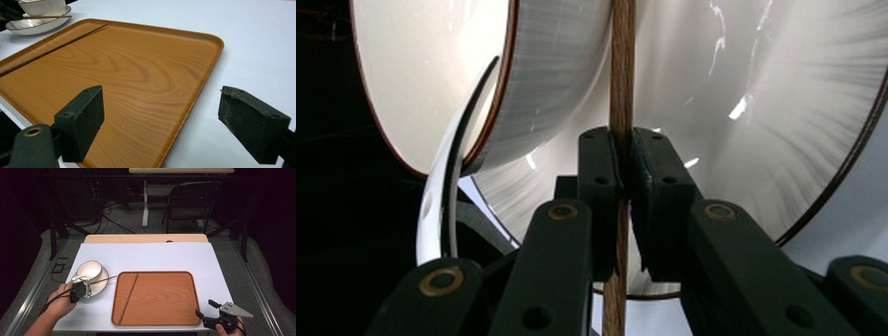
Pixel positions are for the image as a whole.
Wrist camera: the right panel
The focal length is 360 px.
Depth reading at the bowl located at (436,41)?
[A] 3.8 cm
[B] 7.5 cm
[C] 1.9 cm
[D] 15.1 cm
D
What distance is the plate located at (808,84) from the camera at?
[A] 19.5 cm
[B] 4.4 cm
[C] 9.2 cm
C
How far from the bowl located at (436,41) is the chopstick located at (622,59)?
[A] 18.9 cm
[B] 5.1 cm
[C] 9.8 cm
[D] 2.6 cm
C
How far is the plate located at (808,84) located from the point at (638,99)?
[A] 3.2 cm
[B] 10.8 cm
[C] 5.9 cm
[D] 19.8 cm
C
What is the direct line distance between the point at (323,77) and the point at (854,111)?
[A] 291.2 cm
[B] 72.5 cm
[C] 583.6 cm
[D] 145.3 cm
D
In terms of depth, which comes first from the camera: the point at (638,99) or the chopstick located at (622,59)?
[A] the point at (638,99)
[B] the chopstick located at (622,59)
B
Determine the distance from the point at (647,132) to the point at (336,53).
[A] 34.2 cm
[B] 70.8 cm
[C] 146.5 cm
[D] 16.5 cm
C
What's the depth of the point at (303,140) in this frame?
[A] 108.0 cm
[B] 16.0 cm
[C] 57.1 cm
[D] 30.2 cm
A
